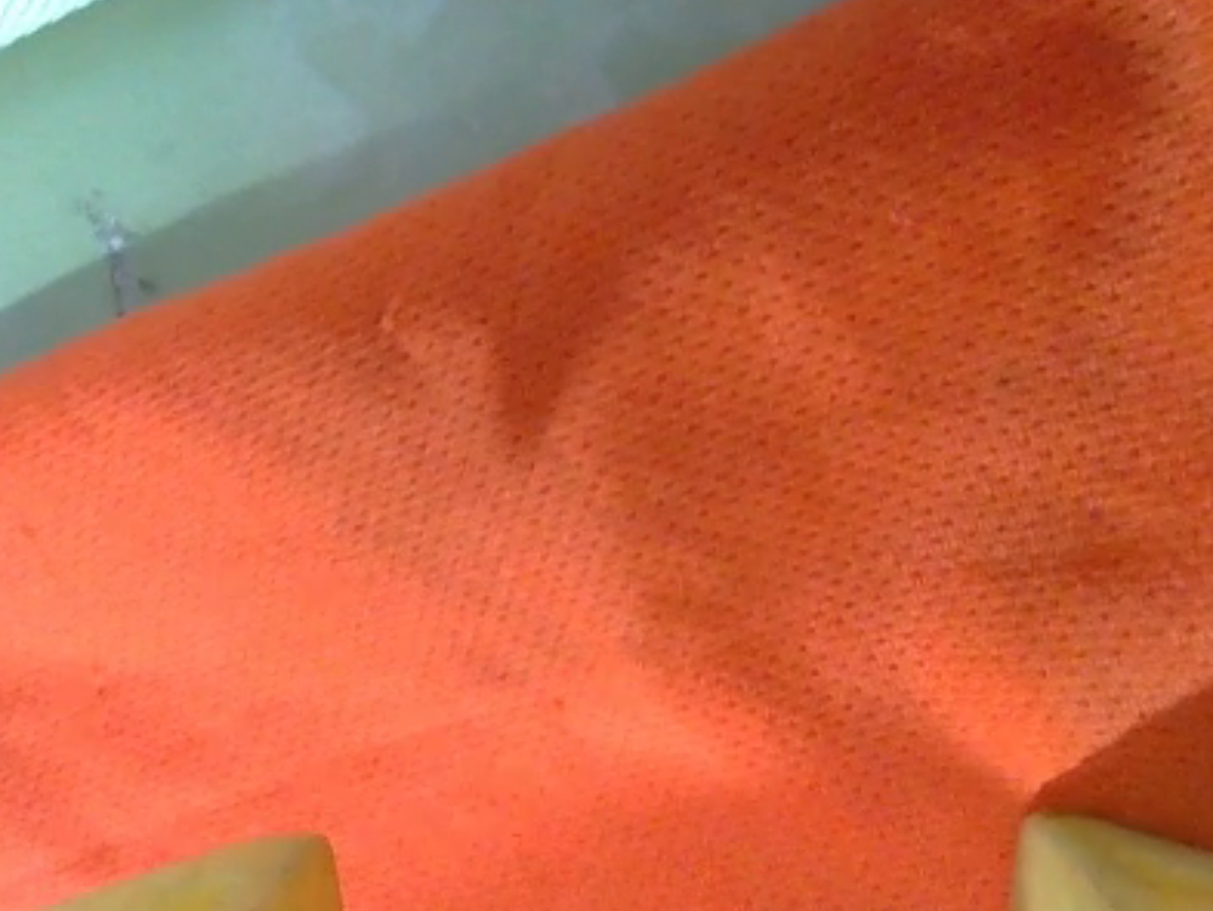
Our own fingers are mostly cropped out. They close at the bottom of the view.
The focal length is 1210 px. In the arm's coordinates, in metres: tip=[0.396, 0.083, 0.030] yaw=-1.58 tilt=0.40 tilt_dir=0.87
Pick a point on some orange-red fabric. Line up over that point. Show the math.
Orange-red fabric: at (1066, 381)
Spot straight below the gripper: (717, 809)
Offset right in the picture: about 0.027 m
Offset up in the picture: about 0.038 m
Picture right, in the arm's axes = (cos(yaw), sin(yaw)) = (cos(-1.58), sin(-1.58)) = (-0.009, -1.000)
Picture up, in the arm's axes = (-sin(yaw), cos(yaw)) = (1.000, -0.009)
Move = offset right * picture right + offset up * picture up = 0.027 * (-0.009, -1.000) + 0.038 * (1.000, -0.009) = (0.038, -0.027) m
Target = tip + move = (0.396, 0.083) + (0.038, -0.027) = (0.434, 0.056) m
Distance to move = sqrt(0.038^2 + (-0.027)^2) = 0.047 m
Lined up already (within 0.02 m)? 0.047 >= 0.02, so no
